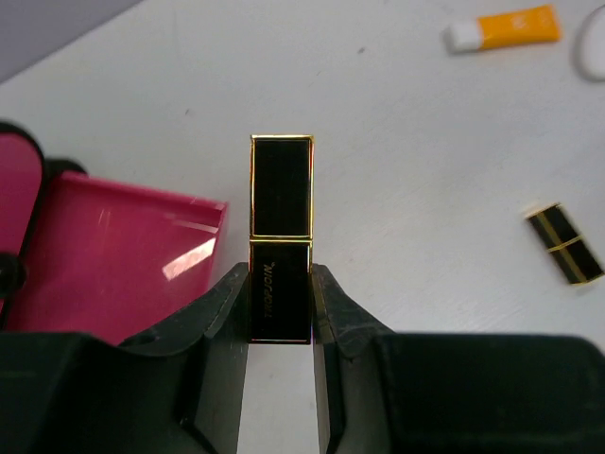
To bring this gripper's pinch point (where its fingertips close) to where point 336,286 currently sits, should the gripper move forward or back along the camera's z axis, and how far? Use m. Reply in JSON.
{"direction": "back", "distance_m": 0.033}

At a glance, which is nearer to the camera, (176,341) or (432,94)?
(176,341)

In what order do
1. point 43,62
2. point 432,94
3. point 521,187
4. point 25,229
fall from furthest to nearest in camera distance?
point 43,62
point 432,94
point 521,187
point 25,229

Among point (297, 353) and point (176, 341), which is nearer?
point (176, 341)

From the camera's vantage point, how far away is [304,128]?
15.67 inches

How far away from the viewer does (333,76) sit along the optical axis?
41.0 centimetres

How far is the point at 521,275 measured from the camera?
1.144 ft

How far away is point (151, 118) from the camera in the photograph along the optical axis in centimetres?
41.2

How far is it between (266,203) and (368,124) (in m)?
0.298

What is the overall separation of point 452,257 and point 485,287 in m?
0.040

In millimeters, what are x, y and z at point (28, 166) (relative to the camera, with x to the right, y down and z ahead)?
(-183, -44, 252)

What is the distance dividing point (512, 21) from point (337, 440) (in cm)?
46.9

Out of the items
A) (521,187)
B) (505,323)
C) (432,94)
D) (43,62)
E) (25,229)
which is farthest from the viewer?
(43,62)

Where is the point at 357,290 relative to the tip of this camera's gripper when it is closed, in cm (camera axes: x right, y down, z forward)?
(6.5, 4.1, 20.7)

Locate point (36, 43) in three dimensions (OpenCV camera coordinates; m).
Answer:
(-0.300, -0.217, 0.426)

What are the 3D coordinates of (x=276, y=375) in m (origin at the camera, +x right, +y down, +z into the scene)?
(-0.018, 0.135, 0.343)

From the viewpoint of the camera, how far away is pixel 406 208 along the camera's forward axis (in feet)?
1.216

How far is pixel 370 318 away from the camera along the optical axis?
0.090 metres

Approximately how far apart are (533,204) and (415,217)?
0.117m

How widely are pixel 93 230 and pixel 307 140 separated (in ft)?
0.792

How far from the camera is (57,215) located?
0.291 metres

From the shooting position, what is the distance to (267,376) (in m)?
0.343

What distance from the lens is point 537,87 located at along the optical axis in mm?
391

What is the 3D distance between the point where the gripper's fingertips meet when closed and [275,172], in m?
0.042

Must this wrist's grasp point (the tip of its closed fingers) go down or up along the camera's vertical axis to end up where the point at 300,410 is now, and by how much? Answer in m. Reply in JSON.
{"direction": "down", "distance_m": 0.146}

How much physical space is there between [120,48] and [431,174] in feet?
1.265

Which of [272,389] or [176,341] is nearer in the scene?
[176,341]
